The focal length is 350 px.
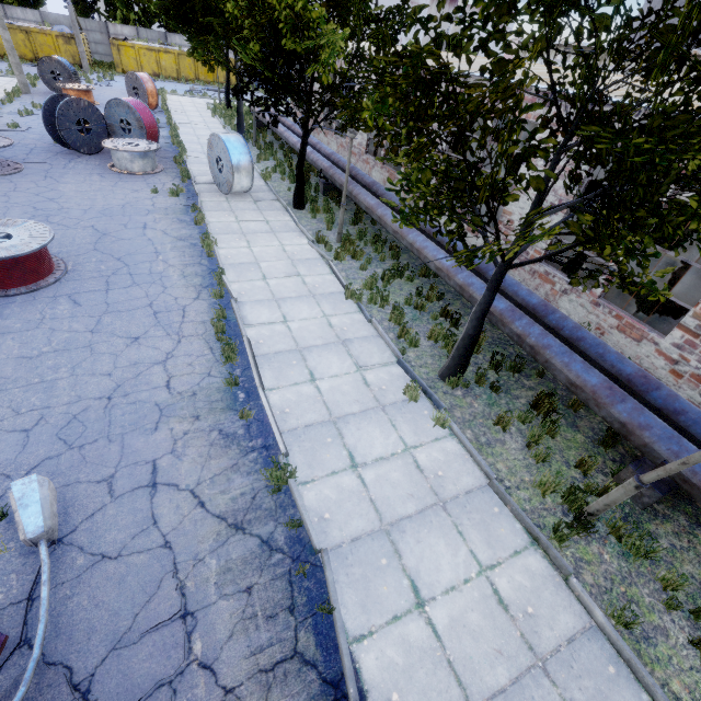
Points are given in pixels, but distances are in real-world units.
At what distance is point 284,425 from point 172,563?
2428mm

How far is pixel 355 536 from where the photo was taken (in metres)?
4.83

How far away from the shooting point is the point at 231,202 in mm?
13539

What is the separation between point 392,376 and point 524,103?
351 inches

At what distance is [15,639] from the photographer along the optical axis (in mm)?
3564

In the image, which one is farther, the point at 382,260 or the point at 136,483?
the point at 382,260

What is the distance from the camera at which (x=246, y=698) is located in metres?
3.51

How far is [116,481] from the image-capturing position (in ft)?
16.2

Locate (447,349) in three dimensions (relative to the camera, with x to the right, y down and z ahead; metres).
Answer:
(2.29, -0.01, 8.28)

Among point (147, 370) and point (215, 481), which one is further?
point (147, 370)

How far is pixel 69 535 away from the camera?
436cm

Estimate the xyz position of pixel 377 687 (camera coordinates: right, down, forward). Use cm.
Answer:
(28, 356, 371)

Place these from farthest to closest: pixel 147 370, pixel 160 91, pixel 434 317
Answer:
pixel 160 91, pixel 434 317, pixel 147 370

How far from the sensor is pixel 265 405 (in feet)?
20.2

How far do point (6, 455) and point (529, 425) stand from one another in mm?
8622

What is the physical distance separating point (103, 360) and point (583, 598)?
27.8ft

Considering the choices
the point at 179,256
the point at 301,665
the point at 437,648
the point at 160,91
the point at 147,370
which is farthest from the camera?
the point at 160,91

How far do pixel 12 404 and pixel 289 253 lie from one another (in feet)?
24.6

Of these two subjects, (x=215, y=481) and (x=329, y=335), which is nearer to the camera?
(x=215, y=481)

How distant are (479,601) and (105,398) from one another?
6.44m

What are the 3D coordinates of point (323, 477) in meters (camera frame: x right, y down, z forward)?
(-0.42, 1.96, 5.43)

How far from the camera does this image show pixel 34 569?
3986 mm

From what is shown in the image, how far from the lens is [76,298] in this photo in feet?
25.7
